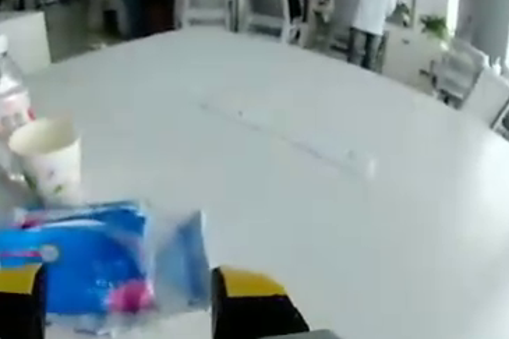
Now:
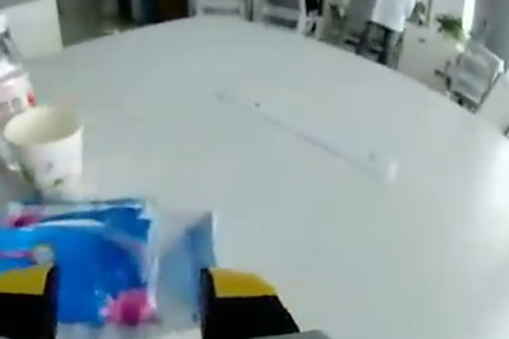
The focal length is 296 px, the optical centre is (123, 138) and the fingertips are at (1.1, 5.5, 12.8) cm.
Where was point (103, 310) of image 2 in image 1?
[106, 299]
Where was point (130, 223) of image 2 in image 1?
[128, 221]
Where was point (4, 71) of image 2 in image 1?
[6, 87]
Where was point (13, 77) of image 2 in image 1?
[14, 92]
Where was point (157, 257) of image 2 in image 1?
[153, 252]
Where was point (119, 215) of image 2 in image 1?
[117, 215]
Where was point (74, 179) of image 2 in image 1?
[73, 185]
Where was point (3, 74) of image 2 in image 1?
[5, 90]
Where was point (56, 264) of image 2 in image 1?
[49, 264]
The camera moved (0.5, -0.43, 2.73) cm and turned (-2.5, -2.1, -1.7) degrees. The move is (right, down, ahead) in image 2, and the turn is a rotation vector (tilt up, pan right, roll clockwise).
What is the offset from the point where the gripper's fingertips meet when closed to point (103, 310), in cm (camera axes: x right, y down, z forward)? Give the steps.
In image 1: (106, 299)
Lens distortion: too large to triangulate
Estimated depth: about 17.6 cm
Right of the camera: about -1.3 cm
Down from the camera: about 11.6 cm
Offset = (right, down, depth) - fingertips = (-1.3, 11.6, 17.6) - (1.1, 5.5, 12.8) = (-2.4, 6.1, 4.8) cm
Between the fingers? no
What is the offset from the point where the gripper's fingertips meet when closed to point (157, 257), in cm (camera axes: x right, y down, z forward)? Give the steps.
In image 1: (153, 252)
Lens distortion: small
Without the rotation = (153, 252) rotated by (2.5, 2.1, 1.7) degrees = (160, 239)
Disparity in y = 239 - 257 = -18 px
Pixels from centre = 239 - 138 = 101 px
Depth = (focal length * move down - pixels from centre * move ahead) / disparity = (296 * (-0.43) - 101 * 2.73) / (-18) = (-127.28 - 275.73) / (-18) = -403.01 / (-18) = 22.4 cm
Right of the camera: about 2.7 cm
Down from the camera: about 9.6 cm
Offset = (right, down, depth) - fingertips = (2.7, 9.6, 22.4) - (1.1, 5.5, 12.8) = (1.6, 4.1, 9.6) cm
Between the fingers? no
